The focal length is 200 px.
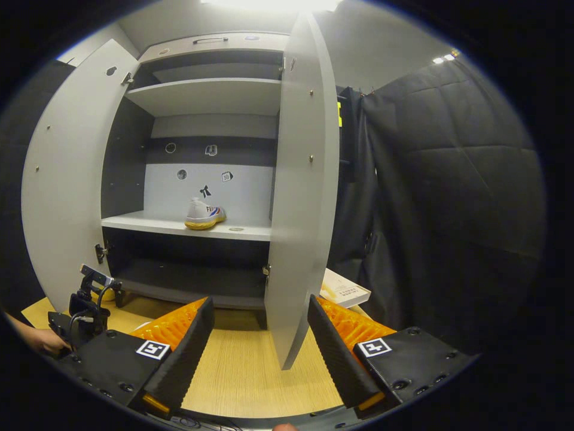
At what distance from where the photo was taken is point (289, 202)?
0.909 ft

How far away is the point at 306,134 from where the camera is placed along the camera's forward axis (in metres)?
0.21

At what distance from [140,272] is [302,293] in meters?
0.52

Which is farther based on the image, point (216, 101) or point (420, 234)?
point (420, 234)

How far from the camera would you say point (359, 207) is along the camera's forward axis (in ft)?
3.28

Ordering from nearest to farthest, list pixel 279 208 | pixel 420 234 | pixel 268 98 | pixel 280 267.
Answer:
pixel 280 267 → pixel 279 208 → pixel 268 98 → pixel 420 234

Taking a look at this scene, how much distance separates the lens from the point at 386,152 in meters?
0.88

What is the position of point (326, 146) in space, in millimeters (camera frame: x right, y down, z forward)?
(36, -68, 158)

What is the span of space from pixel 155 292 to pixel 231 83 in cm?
65.5

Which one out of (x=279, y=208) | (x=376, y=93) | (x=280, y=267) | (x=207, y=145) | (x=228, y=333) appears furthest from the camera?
(x=376, y=93)

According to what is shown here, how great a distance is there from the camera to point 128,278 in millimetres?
376

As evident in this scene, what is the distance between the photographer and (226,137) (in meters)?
0.61

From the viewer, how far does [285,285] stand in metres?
0.26

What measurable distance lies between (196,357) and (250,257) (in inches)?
24.20

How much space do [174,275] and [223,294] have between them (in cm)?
17.6

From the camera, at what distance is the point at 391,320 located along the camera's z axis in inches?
29.48

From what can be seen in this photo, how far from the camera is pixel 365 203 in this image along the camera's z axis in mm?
995

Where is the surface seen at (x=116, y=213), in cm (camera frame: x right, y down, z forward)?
(-50.2, -1.2, 40.0)

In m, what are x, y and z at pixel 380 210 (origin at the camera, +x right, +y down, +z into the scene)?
(0.520, -0.034, 0.971)

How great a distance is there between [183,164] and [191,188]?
0.11 metres

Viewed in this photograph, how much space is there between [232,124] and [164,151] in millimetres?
277

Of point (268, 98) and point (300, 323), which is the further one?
point (268, 98)

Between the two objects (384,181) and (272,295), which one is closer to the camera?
(272,295)
